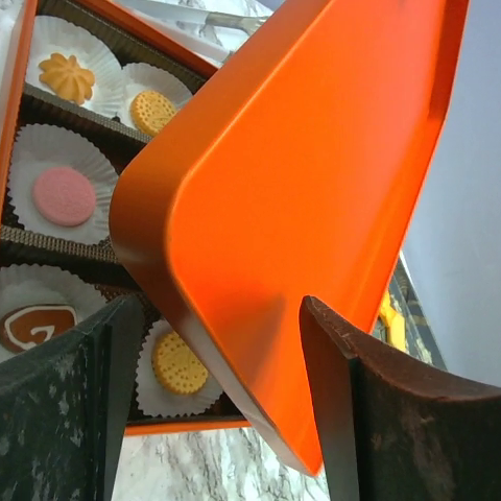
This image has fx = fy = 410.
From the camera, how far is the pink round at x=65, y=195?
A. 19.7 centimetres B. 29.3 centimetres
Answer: B. 29.3 centimetres
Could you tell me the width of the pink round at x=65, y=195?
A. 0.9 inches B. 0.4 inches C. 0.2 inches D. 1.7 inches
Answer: D. 1.7 inches
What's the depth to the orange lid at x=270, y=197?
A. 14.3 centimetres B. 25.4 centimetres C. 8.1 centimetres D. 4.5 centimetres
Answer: A. 14.3 centimetres
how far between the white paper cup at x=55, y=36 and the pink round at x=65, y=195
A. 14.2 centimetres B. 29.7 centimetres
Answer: A. 14.2 centimetres
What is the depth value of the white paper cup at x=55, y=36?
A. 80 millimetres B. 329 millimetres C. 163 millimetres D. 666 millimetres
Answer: B. 329 millimetres
